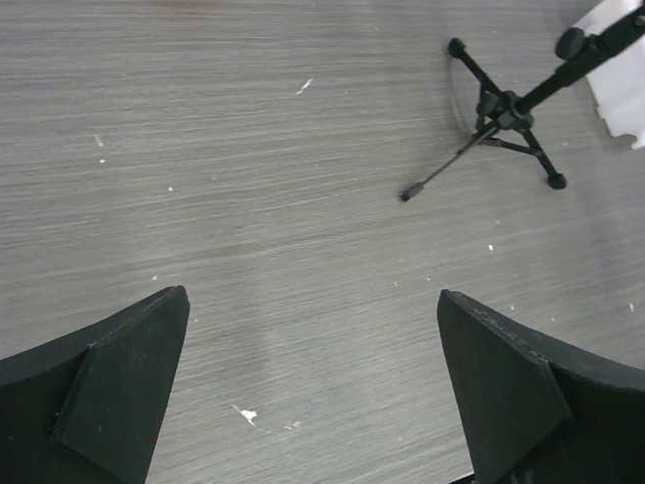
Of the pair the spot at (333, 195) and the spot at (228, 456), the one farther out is the spot at (333, 195).
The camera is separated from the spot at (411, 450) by 0.365 meters.
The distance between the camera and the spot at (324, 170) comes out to 0.397 meters.
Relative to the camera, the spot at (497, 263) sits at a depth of 0.432 meters.
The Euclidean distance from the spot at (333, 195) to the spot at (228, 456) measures 0.229 meters.
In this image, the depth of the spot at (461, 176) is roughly 0.442 meters.
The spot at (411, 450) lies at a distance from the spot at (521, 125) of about 0.304 meters.
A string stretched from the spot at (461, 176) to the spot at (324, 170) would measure 0.146 meters.
